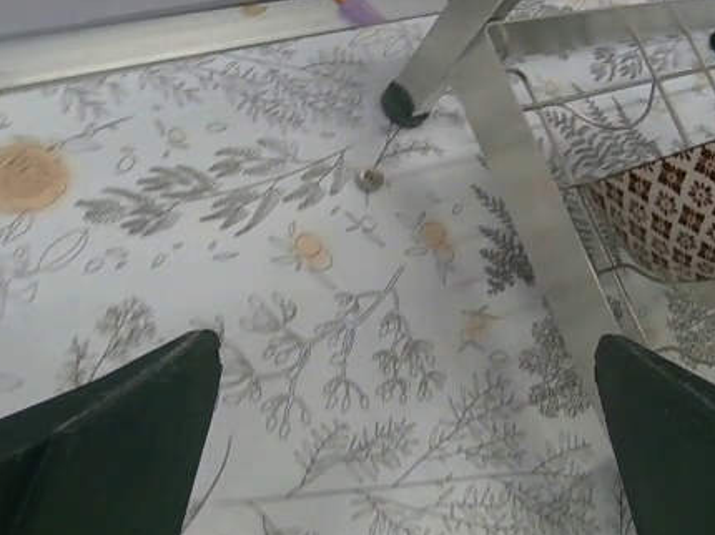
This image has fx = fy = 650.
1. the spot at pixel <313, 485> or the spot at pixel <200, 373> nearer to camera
The spot at pixel <200, 373>
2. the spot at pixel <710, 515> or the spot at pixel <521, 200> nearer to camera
The spot at pixel <710, 515>
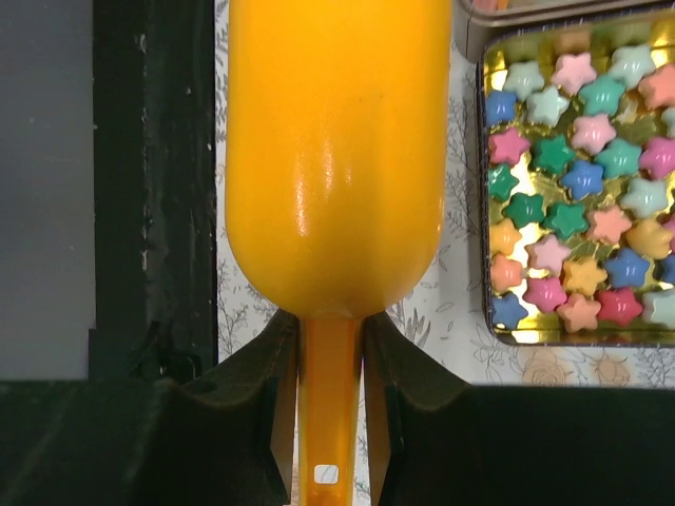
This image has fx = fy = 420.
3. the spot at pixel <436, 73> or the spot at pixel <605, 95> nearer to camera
The spot at pixel <436, 73>
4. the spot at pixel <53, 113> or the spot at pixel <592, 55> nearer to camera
The spot at pixel <592, 55>
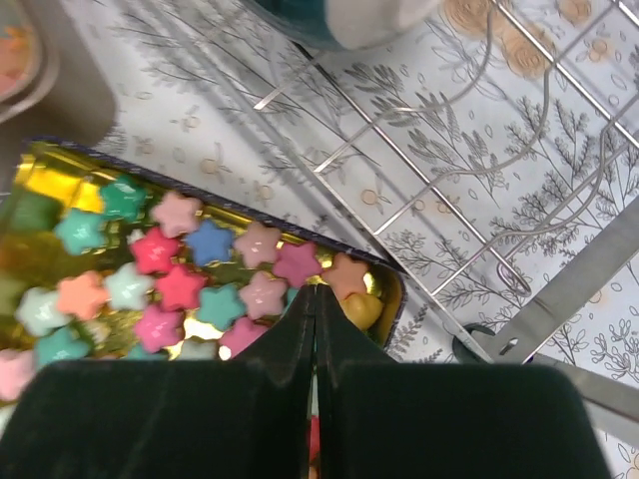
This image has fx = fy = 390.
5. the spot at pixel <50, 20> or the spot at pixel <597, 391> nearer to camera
The spot at pixel <597, 391>
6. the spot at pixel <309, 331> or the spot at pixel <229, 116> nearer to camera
The spot at pixel <309, 331>
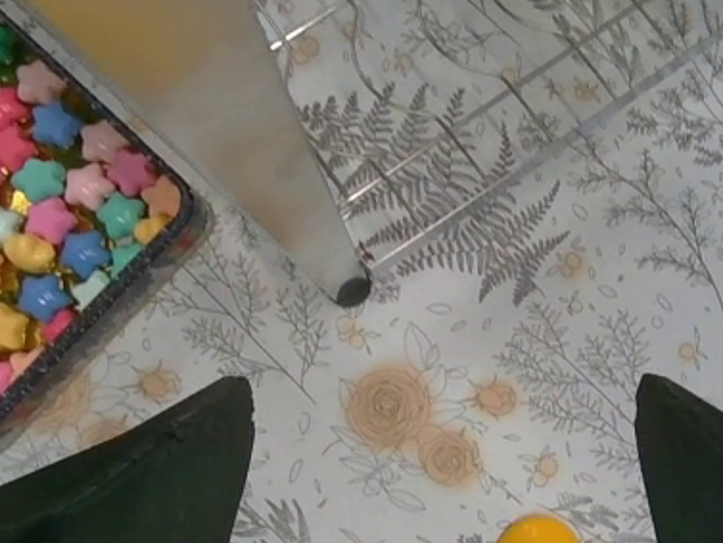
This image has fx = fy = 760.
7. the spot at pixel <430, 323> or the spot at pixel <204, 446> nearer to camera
The spot at pixel <204, 446>
